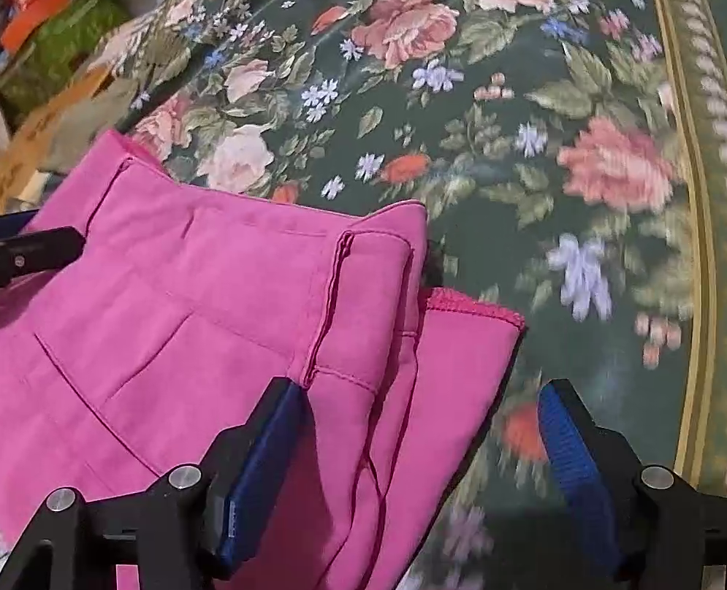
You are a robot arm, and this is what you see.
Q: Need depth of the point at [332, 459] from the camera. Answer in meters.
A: 0.12 m.
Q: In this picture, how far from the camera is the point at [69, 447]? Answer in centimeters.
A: 14 cm.
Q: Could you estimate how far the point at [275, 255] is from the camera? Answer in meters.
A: 0.17 m.
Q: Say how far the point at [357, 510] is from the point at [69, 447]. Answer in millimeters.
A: 117 mm.
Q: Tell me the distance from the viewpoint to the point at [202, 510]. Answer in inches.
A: 3 in.
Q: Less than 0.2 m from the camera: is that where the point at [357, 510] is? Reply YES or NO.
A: YES.
